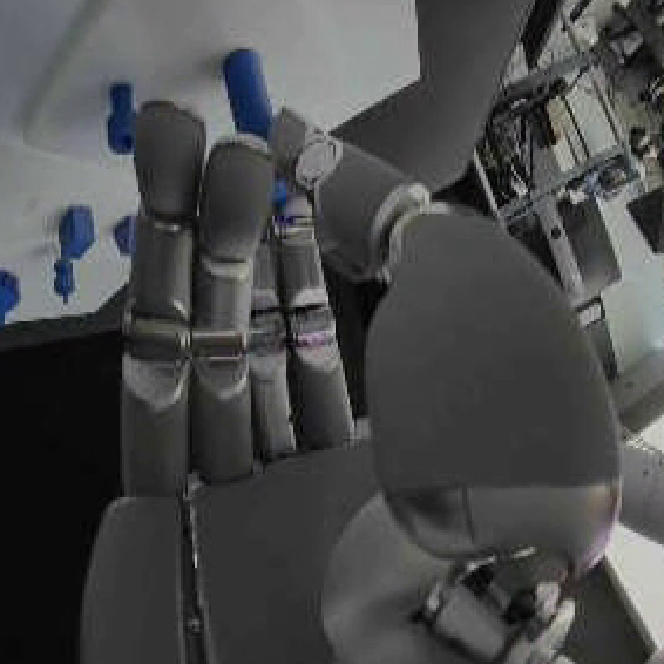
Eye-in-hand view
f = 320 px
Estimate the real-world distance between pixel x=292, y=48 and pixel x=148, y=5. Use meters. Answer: 0.069 meters
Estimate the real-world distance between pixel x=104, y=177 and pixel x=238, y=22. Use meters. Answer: 0.101 meters
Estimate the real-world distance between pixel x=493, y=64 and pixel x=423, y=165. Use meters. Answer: 0.185 meters
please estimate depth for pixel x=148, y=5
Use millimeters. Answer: 69 millimeters
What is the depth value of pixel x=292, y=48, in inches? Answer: 4.7 inches
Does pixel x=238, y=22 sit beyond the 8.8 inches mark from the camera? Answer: no
